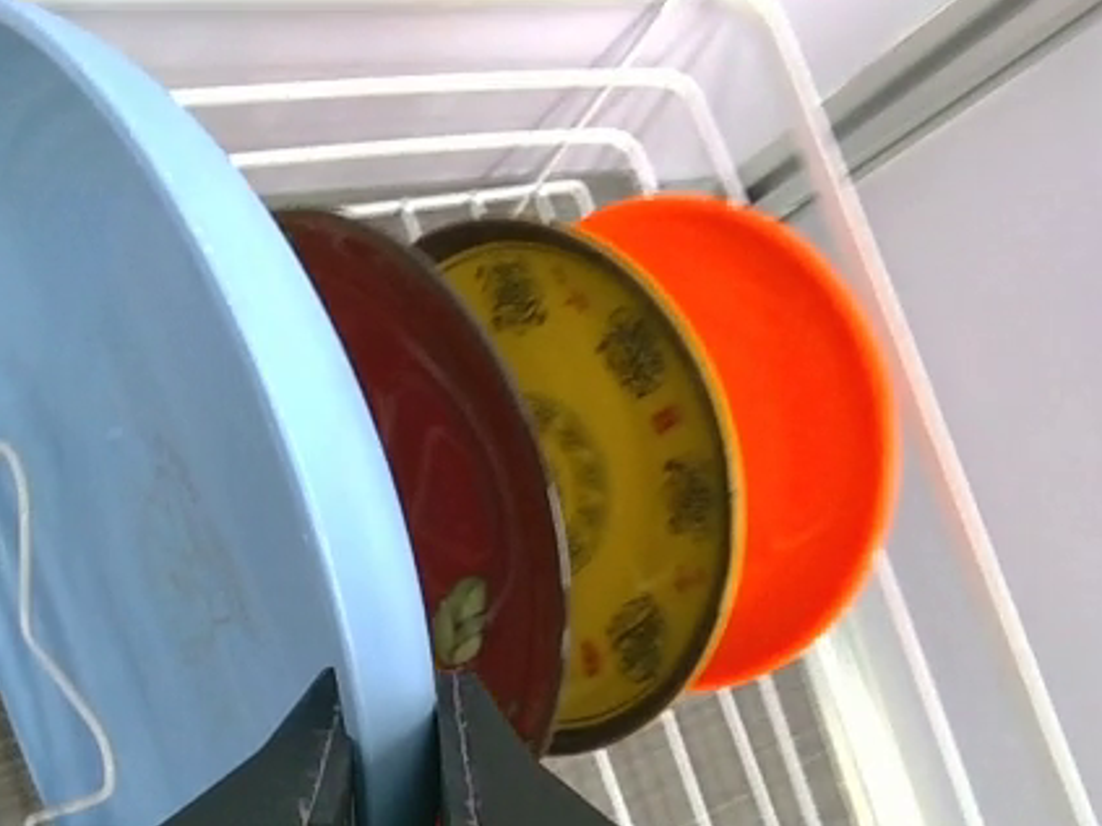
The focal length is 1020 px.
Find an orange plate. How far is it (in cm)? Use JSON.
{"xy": [793, 350], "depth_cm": 27.9}
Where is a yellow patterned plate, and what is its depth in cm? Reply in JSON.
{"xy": [618, 389], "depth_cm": 26.5}
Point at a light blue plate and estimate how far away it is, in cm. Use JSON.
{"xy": [105, 306], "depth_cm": 16.9}
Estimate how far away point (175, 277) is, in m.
0.15
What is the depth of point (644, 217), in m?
0.30
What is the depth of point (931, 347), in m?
0.45
